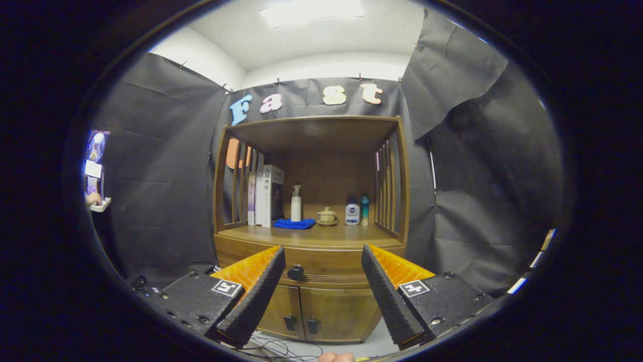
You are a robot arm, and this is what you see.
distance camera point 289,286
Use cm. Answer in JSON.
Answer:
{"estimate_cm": 33.6}
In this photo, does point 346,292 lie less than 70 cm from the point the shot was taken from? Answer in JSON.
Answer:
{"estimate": true}
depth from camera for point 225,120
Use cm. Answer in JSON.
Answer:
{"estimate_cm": 116.8}
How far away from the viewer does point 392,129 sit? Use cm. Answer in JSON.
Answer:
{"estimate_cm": 45.4}
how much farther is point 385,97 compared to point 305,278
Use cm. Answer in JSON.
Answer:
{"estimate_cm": 73.8}
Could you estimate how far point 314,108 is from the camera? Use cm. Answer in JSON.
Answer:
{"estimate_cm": 118.4}
